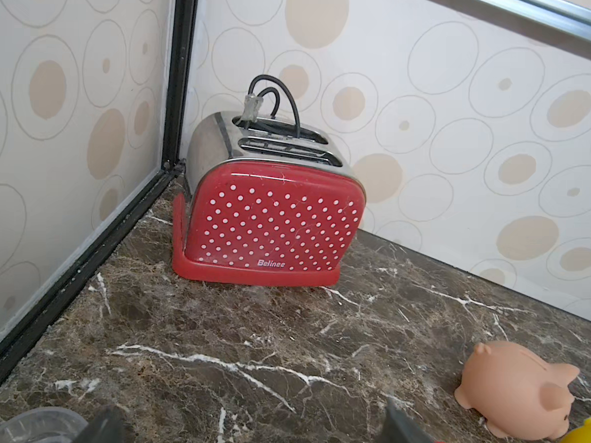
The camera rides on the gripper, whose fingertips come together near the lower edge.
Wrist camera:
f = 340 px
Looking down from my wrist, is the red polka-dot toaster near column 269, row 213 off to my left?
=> no
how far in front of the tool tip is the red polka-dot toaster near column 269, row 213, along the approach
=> 34.5 cm
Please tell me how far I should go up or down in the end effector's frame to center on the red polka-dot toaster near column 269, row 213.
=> down by 8.2 cm
